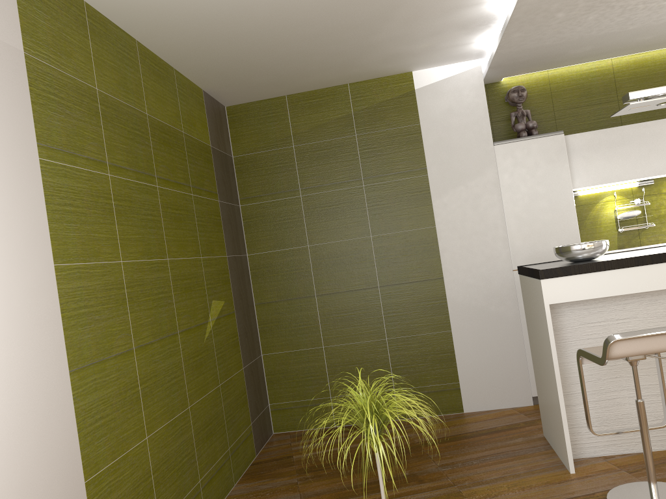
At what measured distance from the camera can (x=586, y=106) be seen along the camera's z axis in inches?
192

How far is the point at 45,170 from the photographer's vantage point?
2.24 metres

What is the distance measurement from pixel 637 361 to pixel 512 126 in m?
2.62

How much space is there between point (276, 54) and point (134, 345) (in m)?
2.12

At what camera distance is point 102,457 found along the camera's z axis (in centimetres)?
233

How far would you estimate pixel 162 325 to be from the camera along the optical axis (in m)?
3.05

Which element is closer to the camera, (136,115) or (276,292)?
(136,115)

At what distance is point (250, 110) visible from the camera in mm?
4792

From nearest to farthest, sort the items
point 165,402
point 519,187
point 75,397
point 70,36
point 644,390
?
point 75,397 < point 70,36 < point 165,402 < point 644,390 < point 519,187

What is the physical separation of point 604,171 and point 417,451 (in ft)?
8.58

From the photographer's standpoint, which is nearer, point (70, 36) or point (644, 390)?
point (70, 36)

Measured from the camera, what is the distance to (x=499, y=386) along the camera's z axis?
4533 millimetres

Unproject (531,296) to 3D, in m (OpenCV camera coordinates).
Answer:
(1.21, 0.29, 3.52)

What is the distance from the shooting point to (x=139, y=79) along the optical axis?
3.22 m

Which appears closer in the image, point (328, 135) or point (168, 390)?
point (168, 390)

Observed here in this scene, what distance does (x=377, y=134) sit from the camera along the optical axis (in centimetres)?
465

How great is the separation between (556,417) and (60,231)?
279 centimetres

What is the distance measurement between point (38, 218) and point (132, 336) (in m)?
0.78

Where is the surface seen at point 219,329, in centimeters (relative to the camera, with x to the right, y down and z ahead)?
(-76, 54, 389)

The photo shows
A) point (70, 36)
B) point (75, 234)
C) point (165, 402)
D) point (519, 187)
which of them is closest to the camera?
point (75, 234)

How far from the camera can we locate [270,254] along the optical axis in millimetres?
4773

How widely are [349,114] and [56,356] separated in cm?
316

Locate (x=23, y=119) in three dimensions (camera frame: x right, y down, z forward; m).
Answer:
(-1.16, -0.49, 2.16)
